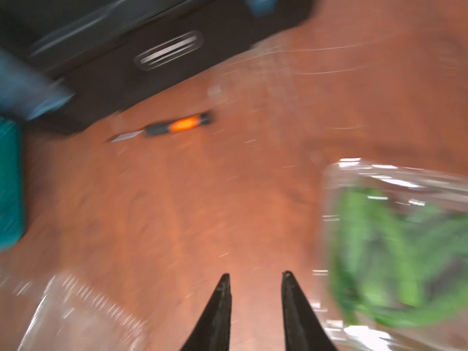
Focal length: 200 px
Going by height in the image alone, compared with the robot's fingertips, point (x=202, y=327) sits lower.
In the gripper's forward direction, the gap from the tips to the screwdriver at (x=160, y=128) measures 18 cm.
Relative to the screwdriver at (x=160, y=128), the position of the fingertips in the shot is lower.
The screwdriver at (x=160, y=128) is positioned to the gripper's left.
